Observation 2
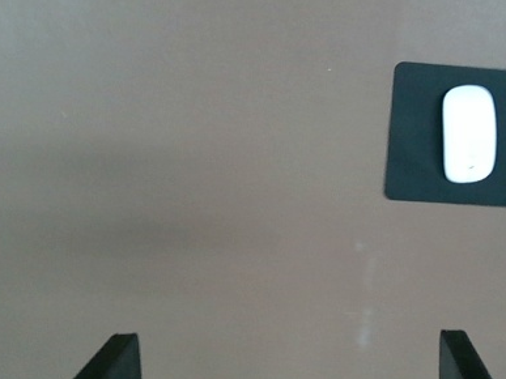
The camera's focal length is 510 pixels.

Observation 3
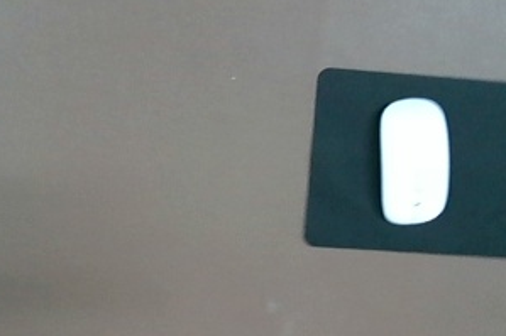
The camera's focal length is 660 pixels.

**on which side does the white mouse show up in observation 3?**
right

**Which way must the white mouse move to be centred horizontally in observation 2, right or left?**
left

